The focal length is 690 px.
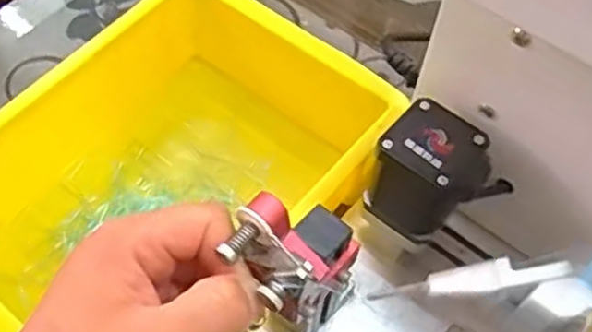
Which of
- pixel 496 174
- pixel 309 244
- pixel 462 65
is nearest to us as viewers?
pixel 309 244

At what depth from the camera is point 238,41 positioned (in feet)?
1.583

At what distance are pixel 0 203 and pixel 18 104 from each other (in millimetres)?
69

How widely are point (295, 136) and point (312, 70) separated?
51 mm

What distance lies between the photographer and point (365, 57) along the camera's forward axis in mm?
511

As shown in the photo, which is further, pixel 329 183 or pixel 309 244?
pixel 329 183

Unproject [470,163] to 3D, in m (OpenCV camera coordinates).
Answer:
(0.082, -0.001, 0.333)

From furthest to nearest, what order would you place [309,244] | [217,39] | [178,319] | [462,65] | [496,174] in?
[217,39] > [496,174] > [462,65] > [309,244] > [178,319]

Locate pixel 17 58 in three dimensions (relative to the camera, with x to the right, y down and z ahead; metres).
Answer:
(-0.210, -0.081, 0.500)

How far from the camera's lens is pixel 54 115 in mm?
410

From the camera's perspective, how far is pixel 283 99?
1.634 feet

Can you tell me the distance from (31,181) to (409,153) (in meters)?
0.240

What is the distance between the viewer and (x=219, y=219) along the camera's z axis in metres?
0.273

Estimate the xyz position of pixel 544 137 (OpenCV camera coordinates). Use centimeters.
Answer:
(11.9, -1.4, 34.0)

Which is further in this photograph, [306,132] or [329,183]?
[306,132]

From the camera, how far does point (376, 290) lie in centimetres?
39.0

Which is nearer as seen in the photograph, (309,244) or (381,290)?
(309,244)

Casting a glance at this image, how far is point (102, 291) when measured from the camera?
0.249m

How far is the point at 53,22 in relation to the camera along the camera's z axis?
0.522 metres

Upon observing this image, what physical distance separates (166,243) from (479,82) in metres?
0.173

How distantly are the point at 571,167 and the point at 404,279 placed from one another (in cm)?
10.8

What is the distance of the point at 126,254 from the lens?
0.840 feet
